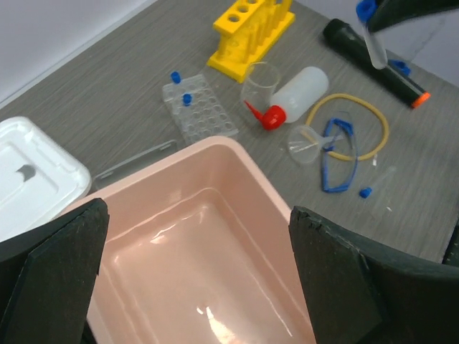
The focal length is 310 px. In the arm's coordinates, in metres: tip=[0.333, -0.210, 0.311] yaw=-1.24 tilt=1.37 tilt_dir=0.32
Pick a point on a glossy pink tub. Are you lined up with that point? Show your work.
Glossy pink tub: pixel (196, 286)
Going straight down, the gripper lands at: (188, 294)
Gap right in the image ≈ 0.011 m
Gap up in the image ≈ 0.010 m
Image right, in the arm's axes = (cos(yaw), sin(yaw)) = (cos(-1.24), sin(-1.24)) = (0.325, -0.946)
Image up, in the arm's axes = (-sin(yaw), cos(yaw)) = (0.946, 0.325)
Move = gap right · image right + gap up · image up = 0.011 · (0.325, -0.946) + 0.010 · (0.946, 0.325) = (0.013, -0.007) m
Goal = tip + move = (0.333, -0.210) + (0.013, -0.007) = (0.346, -0.217) m
Length of the move = √(0.013² + (-0.007)²) = 0.015 m
Lined up (within 0.02 m)? 0.015 < 0.02, so yes
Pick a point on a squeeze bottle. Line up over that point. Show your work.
Squeeze bottle: pixel (292, 100)
Going straight down, the gripper lands at: (188, 294)
Gap right in the image ≈ 0.166 m
Gap up in the image ≈ 0.294 m
Image right, in the arm's axes = (cos(yaw), sin(yaw)) = (cos(-1.24), sin(-1.24)) = (0.325, -0.946)
Image up, in the arm's axes = (-sin(yaw), cos(yaw)) = (0.946, 0.325)
Move = gap right · image right + gap up · image up = 0.166 · (0.325, -0.946) + 0.294 · (0.946, 0.325) = (0.332, -0.061) m
Goal = tip + move = (0.333, -0.210) + (0.332, -0.061) = (0.665, -0.271) m
Length of the move = √(0.332² + (-0.061)²) = 0.338 m
Lined up before moving (within 0.02 m)? 0.338 ≥ 0.02, so no
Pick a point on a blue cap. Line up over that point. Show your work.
Blue cap: pixel (366, 191)
Going straight down, the gripper lands at: (188, 294)
Gap right in the image ≈ 0.282 m
Gap up in the image ≈ 0.154 m
Image right, in the arm's axes = (cos(yaw), sin(yaw)) = (cos(-1.24), sin(-1.24)) = (0.325, -0.946)
Image up, in the arm's axes = (-sin(yaw), cos(yaw)) = (0.946, 0.325)
Move = gap right · image right + gap up · image up = 0.282 · (0.325, -0.946) + 0.154 · (0.946, 0.325) = (0.237, -0.217) m
Goal = tip + move = (0.333, -0.210) + (0.237, -0.217) = (0.570, -0.427) m
Length of the move = √(0.237² + (-0.217)²) = 0.321 m
Lined up before moving (within 0.02 m)? 0.321 ≥ 0.02, so no
